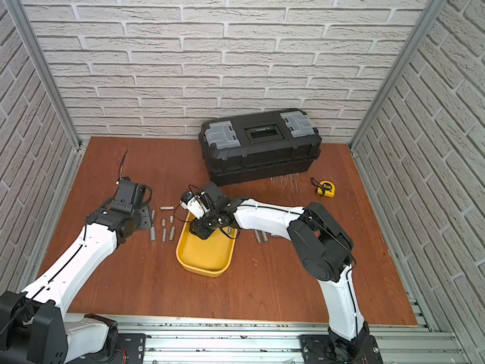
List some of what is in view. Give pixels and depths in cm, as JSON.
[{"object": "aluminium rail frame", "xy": [216, 363], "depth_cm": 74.6}, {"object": "black plastic toolbox", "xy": [250, 147], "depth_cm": 98.5}, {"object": "yellow tape measure", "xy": [326, 188], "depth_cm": 106.1}]
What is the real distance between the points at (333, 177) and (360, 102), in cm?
30.6
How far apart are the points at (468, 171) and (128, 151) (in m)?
1.078
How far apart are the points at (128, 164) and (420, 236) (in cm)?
102.4
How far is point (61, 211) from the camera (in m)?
1.040
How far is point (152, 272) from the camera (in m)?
0.890
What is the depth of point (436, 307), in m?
0.840
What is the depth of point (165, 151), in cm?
120.9
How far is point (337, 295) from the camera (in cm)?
58.5
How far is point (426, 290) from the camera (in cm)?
87.6
